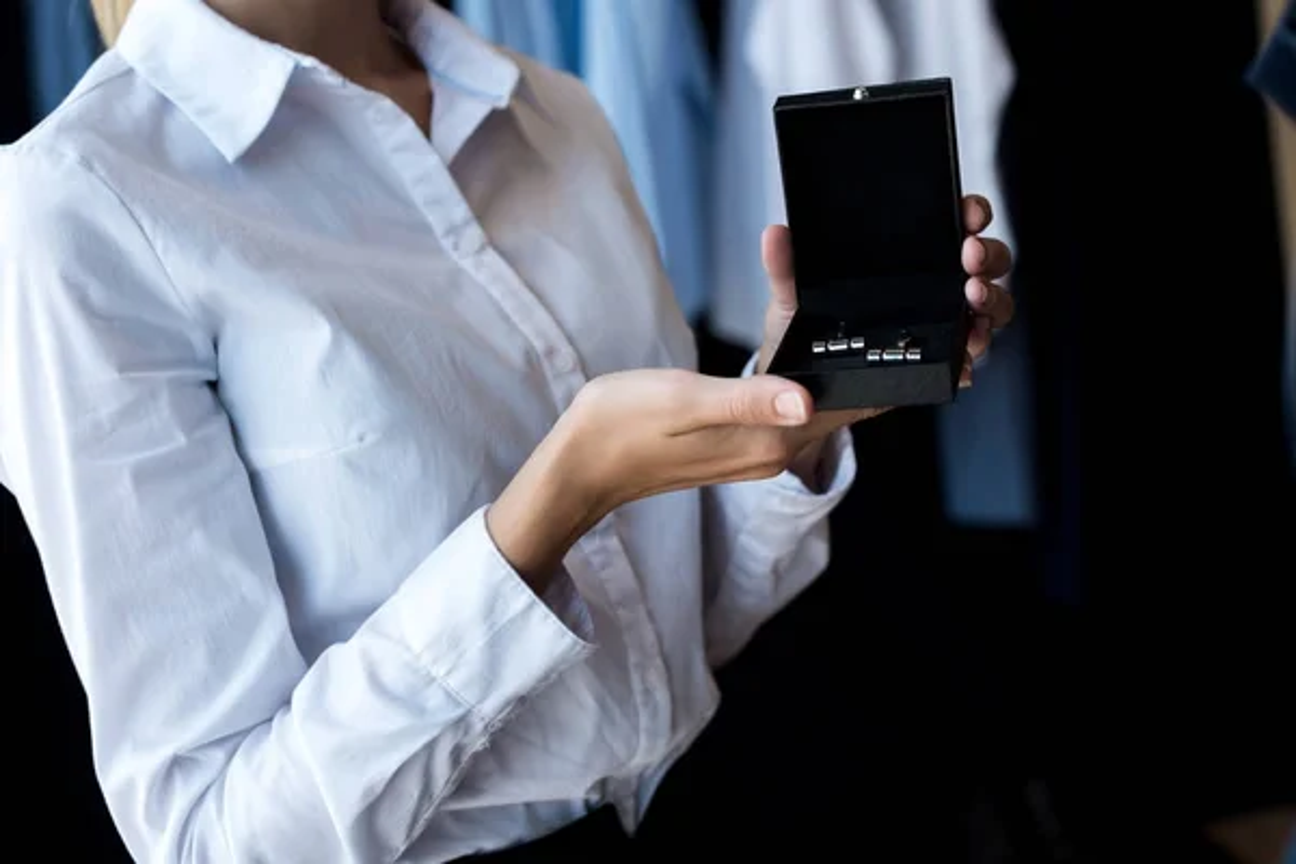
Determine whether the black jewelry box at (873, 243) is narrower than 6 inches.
yes
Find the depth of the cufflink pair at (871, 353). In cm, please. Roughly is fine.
It's roughly 100 centimetres from the lens.
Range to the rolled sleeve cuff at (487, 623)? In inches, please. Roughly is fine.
Its depth is about 39 inches.
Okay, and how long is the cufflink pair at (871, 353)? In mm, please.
Best guess, 44 millimetres.
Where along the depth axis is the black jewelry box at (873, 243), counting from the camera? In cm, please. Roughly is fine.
Close to 111 centimetres.
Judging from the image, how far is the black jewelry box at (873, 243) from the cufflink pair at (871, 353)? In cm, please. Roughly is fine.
My estimate is 12 centimetres.
